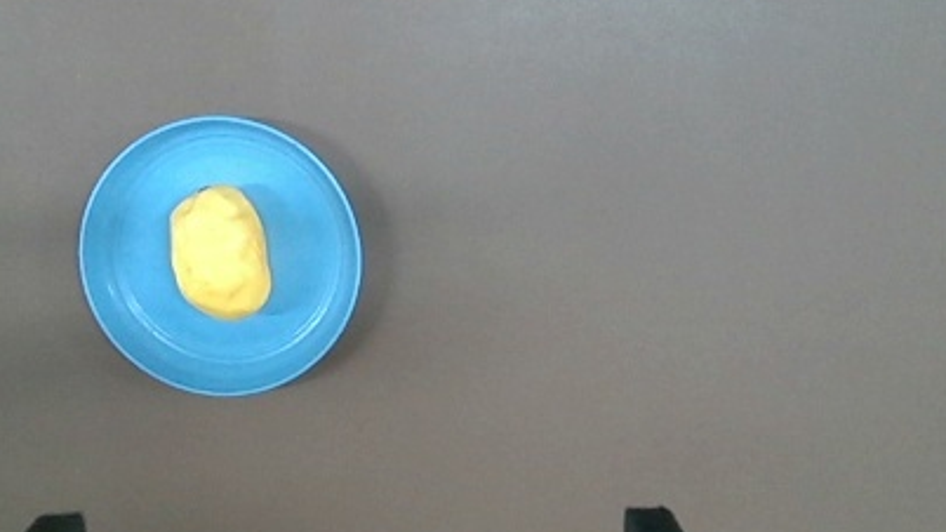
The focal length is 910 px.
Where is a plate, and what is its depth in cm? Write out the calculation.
Position in the image: (201, 354)
Edge pixels: (81, 255), (361, 255)
Apparent size = 361 − 81 = 280 px
Actual size ≈ 19.7 cm
Distance = focal length × actual size ÷ apparent size = 910 × 19.7 ÷ 280 = 64.0 cm
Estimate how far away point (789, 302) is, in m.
0.641
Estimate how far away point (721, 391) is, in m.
0.652
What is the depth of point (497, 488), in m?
0.668
